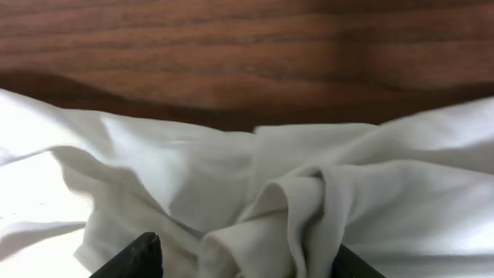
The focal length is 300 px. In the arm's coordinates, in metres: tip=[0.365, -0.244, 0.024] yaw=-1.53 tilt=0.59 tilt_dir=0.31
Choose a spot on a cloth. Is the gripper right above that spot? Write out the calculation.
Cloth: at (65, 180)
Where the gripper would land: (232, 248)
Gap right in the picture: about -0.070 m
Gap up in the picture: about 0.021 m
Picture right, in the arm's axes = (cos(yaw), sin(yaw)) = (cos(-1.53), sin(-1.53)) = (0.041, -0.999)
Picture up, in the arm's axes = (-sin(yaw), cos(yaw)) = (0.999, 0.041)
Move = gap right * picture right + gap up * picture up = -0.070 * (0.041, -0.999) + 0.021 * (0.999, 0.041) = (0.018, 0.071) m
New position = tip + move = (0.365, -0.244) + (0.018, 0.071) = (0.383, -0.173) m
Distance to move = sqrt(0.018^2 + 0.071^2) = 0.073 m
Lined up (within 0.02 m)? 0.073 >= 0.02, so no
